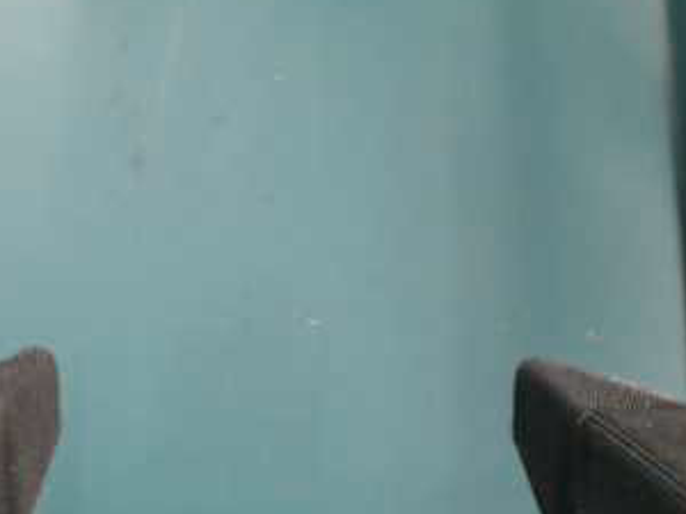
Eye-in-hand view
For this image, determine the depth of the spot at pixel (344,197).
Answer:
approximately 266 millimetres
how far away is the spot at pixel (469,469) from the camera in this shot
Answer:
approximately 244 millimetres
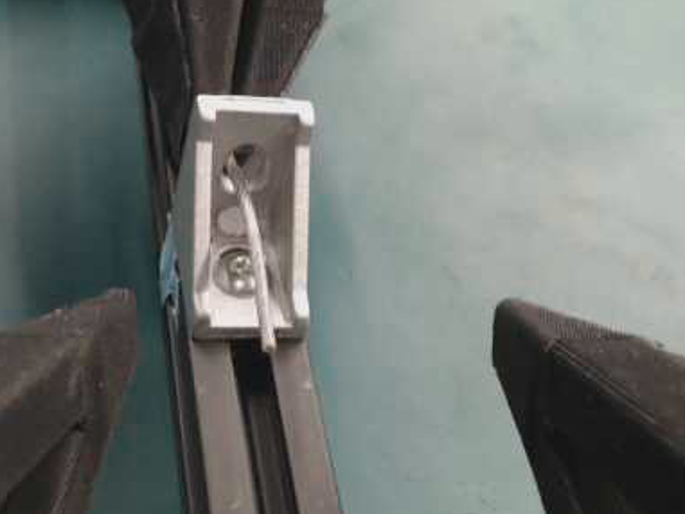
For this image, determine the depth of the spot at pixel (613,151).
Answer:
approximately 305 millimetres
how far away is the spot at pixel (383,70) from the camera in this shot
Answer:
approximately 307 millimetres
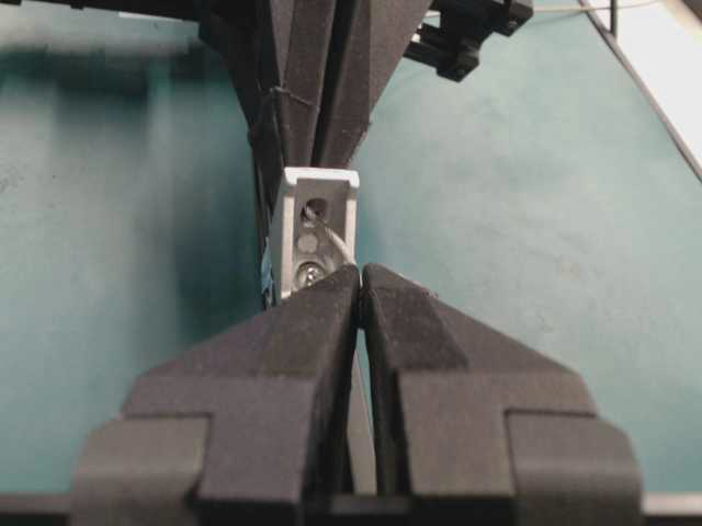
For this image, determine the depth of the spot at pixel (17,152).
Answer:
approximately 241 millimetres
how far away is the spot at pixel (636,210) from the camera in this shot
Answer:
approximately 293 millimetres
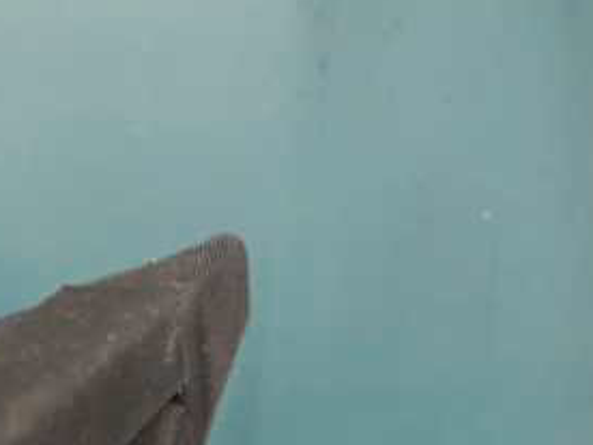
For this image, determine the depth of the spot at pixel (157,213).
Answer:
approximately 254 millimetres
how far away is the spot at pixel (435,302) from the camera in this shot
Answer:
approximately 245 millimetres
